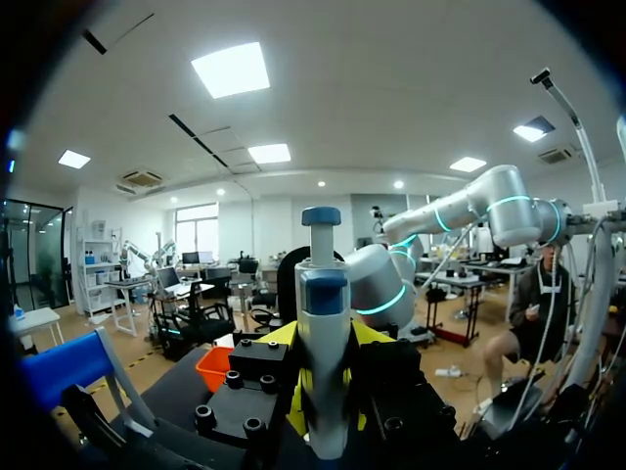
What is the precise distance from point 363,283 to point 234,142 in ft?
9.54

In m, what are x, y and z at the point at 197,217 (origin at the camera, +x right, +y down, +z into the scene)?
(-3.664, -0.792, 5.248)

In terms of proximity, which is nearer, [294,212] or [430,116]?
[430,116]

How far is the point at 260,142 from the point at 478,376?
3.69 meters

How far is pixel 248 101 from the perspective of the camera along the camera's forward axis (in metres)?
1.65

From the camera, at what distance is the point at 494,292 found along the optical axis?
10.555ft

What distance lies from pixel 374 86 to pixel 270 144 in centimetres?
171.2

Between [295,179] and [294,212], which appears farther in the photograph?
[294,212]

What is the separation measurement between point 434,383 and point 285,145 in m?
3.30

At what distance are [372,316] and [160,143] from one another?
10.229ft

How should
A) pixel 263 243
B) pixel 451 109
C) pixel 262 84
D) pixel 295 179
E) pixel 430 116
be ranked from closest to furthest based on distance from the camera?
pixel 262 84 < pixel 451 109 < pixel 430 116 < pixel 295 179 < pixel 263 243

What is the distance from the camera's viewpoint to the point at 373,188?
5.04m

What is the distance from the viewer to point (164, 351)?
1574 mm

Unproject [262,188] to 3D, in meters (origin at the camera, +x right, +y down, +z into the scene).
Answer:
(-1.363, -1.284, 4.474)

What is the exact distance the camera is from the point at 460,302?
3.18 m

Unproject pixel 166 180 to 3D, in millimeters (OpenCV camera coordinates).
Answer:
(-3160, -1305, 3195)

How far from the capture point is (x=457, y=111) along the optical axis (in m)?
1.69

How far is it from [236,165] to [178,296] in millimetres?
2540

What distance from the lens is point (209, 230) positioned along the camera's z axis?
5.23 metres

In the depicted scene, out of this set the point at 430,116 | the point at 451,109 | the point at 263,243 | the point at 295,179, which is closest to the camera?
the point at 451,109

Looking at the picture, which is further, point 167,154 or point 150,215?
point 150,215

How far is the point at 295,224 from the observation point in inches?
208.37

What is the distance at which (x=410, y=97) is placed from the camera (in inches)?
64.93
